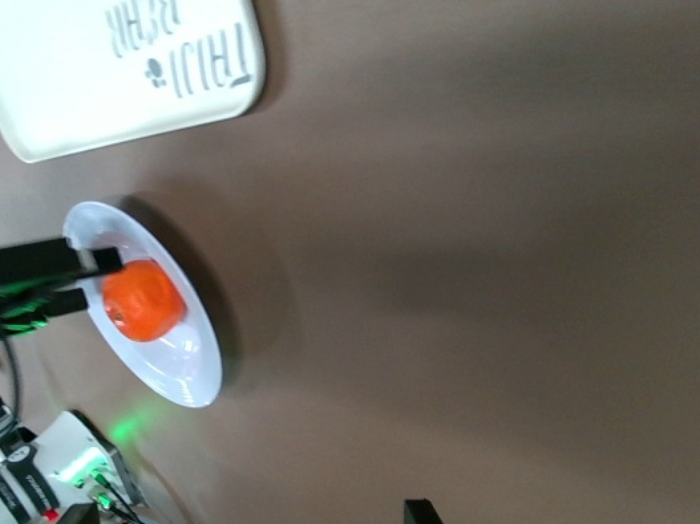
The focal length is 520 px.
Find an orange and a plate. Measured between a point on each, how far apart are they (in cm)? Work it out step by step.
Orange: at (144, 304), depth ≈ 44.0 cm
Plate: at (179, 364), depth ≈ 51.3 cm
Gap in the image plane ≈ 5.9 cm
Depth gap = 51.3 - 44.0 = 7.3 cm
Distance = √(gap in the image plane² + depth gap²) = √(5.9² + 7.3²) = 9.4 cm
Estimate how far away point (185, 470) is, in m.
0.733
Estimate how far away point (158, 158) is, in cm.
40.2
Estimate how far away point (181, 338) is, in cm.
50.8
